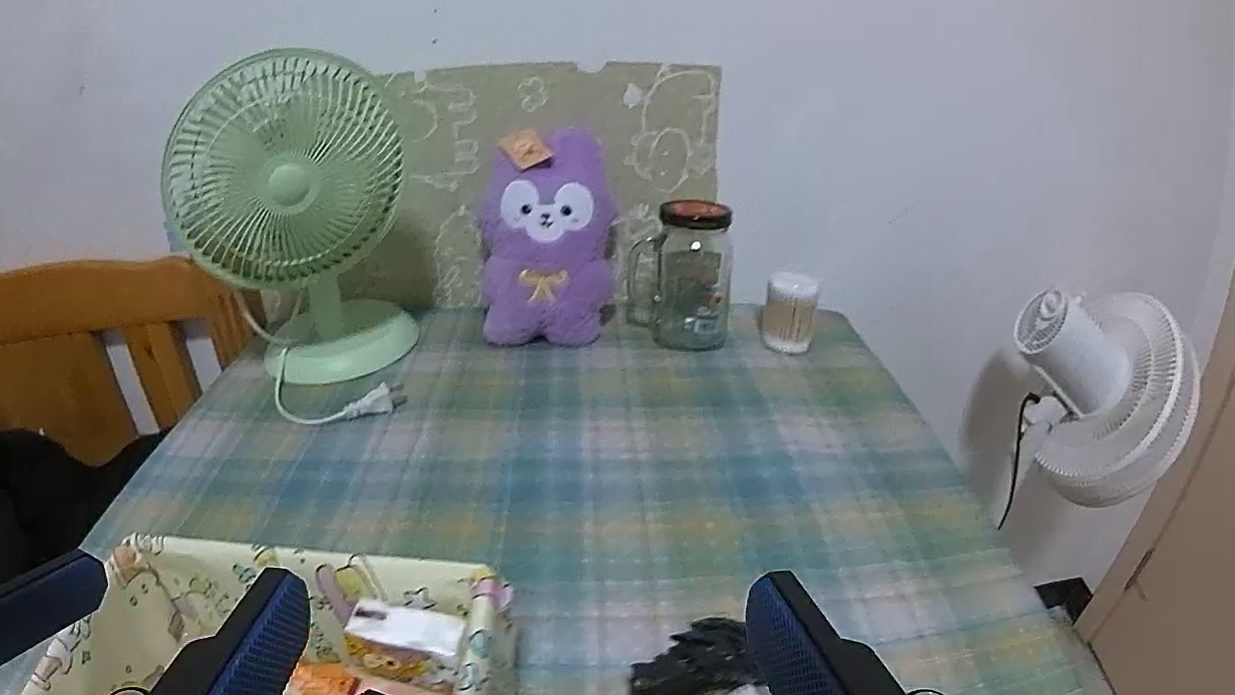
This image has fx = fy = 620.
[request] In the photo, is the purple plush toy right or left of the green fan?
A. right B. left
[reply] A.
[request] Across the image, toward the purple plush toy, which way does the box at pixel (171, 591) need to go? Left or right?
A. left B. right
[reply] B.
[request] would the box at pixel (171, 591) travel farther from the camera or closer to it on its way to the purple plush toy?
A. closer B. farther
[reply] B.
[request] Would the purple plush toy turn out narrow enough for fingers spreading to 0.097 m?
A. Yes B. No
[reply] B.
[request] Select farther or closer: relative to the camera, which way must the box at pixel (171, 591) move to reach the green fan?
A. closer B. farther
[reply] B.
[request] In this photo, would you say the purple plush toy is down or up from the box at pixel (171, 591)?
A. up B. down
[reply] A.
